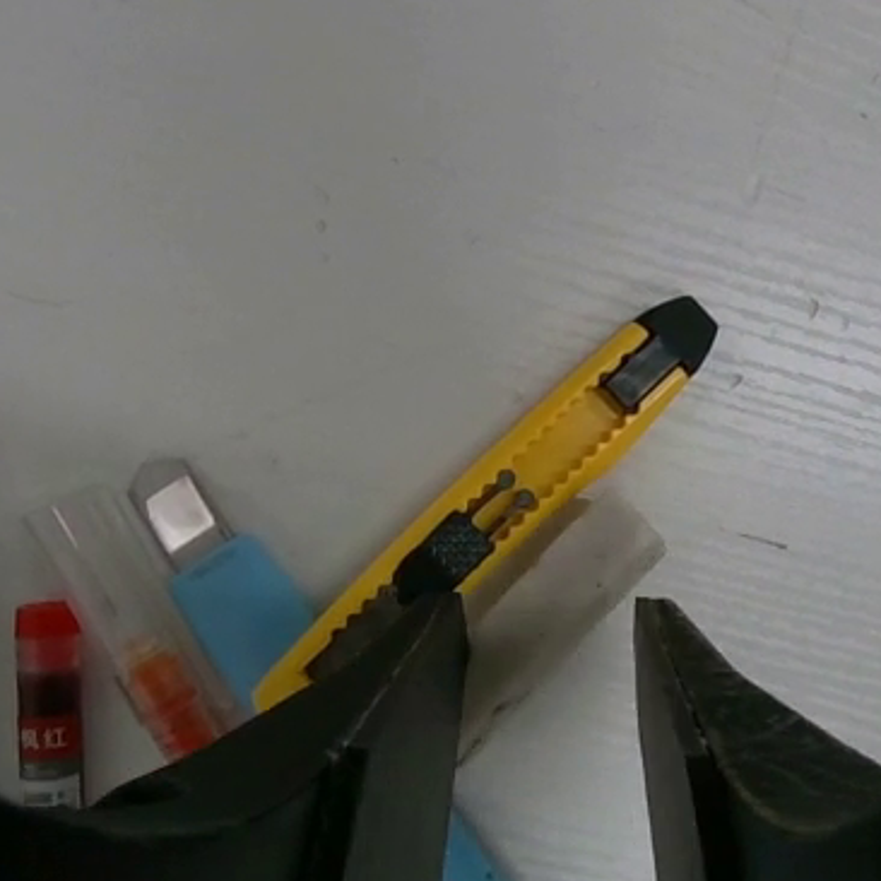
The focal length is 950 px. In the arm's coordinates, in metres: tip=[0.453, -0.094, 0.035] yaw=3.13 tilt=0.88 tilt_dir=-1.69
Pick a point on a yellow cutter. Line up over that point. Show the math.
Yellow cutter: at (574, 436)
Spot straight below the gripper: (540, 605)
Error right in the picture ~ 0.006 m
Error up in the picture ~ 0.028 m
Picture right, in the arm's axes = (cos(yaw), sin(yaw)) = (cos(3.13), sin(3.13)) = (-1.000, 0.012)
Picture up, in the arm's axes = (-sin(yaw), cos(yaw)) = (-0.012, -1.000)
Move = error right * picture right + error up * picture up = 0.006 * (-1.000, 0.012) + 0.028 * (-0.012, -1.000) = (-0.006, -0.028) m
Target = tip + move = (0.453, -0.094) + (-0.006, -0.028) = (0.447, -0.122) m
Length of the move = sqrt((-0.006)**2 + (-0.028)**2) = 0.029 m
Lined up already (within 0.02 m)? 0.029 >= 0.02, so no
